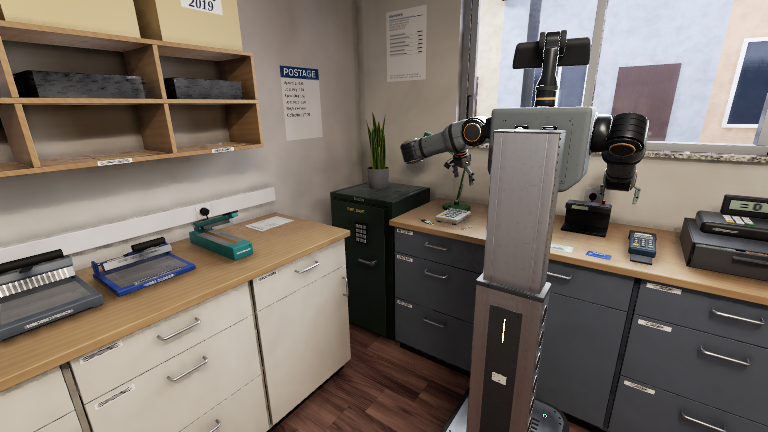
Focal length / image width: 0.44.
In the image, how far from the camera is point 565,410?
1622 millimetres

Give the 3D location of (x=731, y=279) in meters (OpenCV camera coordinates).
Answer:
(1.210, 0.221, 1.216)

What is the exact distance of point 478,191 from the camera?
2.208m

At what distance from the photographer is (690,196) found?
5.294 ft

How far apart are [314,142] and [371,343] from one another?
1365mm

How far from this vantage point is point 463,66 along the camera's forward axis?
212.7 cm

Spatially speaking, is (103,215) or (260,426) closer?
(103,215)

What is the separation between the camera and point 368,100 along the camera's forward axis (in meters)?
2.523

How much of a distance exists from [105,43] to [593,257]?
1976 mm

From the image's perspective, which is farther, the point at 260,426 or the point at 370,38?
the point at 370,38

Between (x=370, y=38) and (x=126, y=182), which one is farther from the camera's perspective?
(x=370, y=38)

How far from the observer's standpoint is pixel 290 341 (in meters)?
1.589

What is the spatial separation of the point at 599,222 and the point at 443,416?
1223 mm

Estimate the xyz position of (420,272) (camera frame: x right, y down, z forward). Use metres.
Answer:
(0.200, 0.310, 1.913)

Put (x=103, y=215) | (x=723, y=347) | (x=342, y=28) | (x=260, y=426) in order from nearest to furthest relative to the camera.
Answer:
(x=723, y=347)
(x=103, y=215)
(x=260, y=426)
(x=342, y=28)

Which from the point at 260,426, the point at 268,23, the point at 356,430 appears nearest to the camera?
the point at 260,426

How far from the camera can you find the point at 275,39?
75.82 inches

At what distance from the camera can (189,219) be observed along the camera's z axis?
1667 millimetres

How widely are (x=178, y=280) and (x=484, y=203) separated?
1698 millimetres

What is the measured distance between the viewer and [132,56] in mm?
1348

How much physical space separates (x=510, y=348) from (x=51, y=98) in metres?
1.599

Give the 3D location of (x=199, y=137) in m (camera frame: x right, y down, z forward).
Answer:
(-0.886, -0.377, 1.678)

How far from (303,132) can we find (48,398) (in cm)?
166.5
